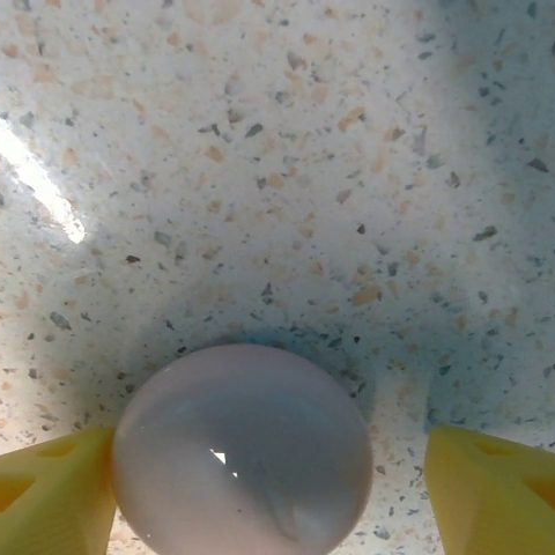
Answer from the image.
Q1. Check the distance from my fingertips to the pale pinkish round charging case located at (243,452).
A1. 18mm

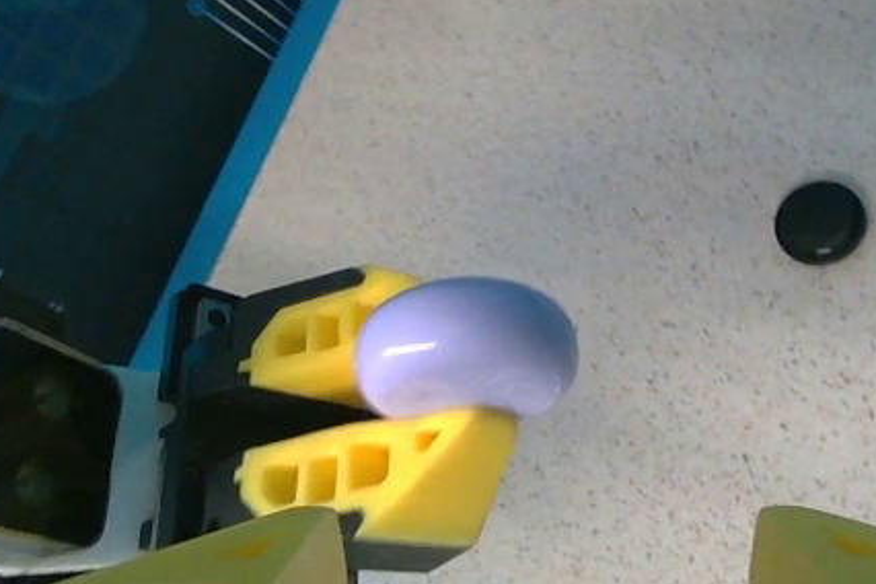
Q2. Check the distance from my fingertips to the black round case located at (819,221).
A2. 382mm

